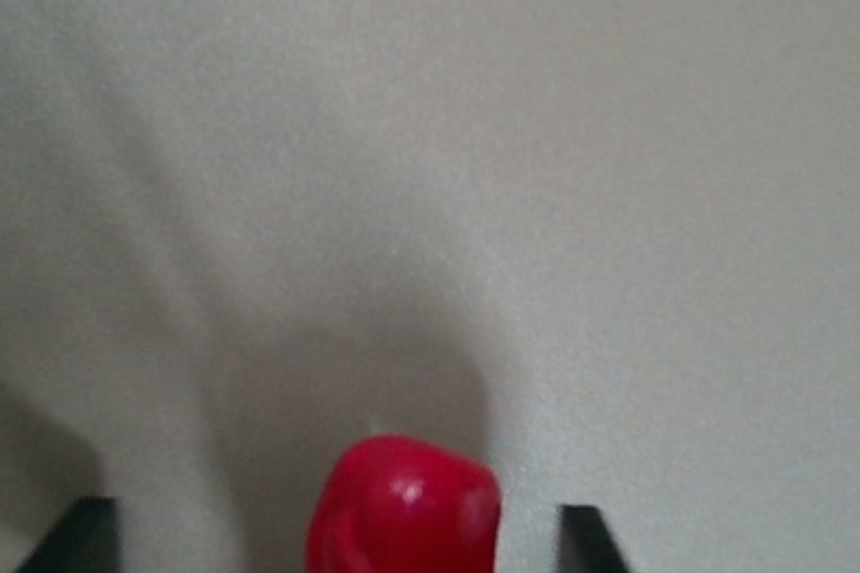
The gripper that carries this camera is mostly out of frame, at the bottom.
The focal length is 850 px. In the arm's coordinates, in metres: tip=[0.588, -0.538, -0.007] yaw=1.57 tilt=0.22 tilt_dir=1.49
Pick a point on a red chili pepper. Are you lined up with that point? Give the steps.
Red chili pepper: at (401, 539)
Spot straight below the gripper: (338, 563)
Offset right in the image ≈ 0.002 m
Offset up in the image ≈ 0.025 m
Image right, in the arm's axes = (cos(yaw), sin(yaw)) = (cos(1.57), sin(1.57)) = (0.001, 1.000)
Image up, in the arm's axes = (-sin(yaw), cos(yaw)) = (-1.000, 0.001)
Move = offset right * image right + offset up * image up = 0.002 * (0.001, 1.000) + 0.025 * (-1.000, 0.001) = (-0.025, 0.002) m
Target = tip + move = (0.588, -0.538) + (-0.025, 0.002) = (0.563, -0.536) m
Distance to move = sqrt((-0.025)^2 + 0.002^2) = 0.025 m
Lined up (within 0.02 m)? 0.025 >= 0.02, so no
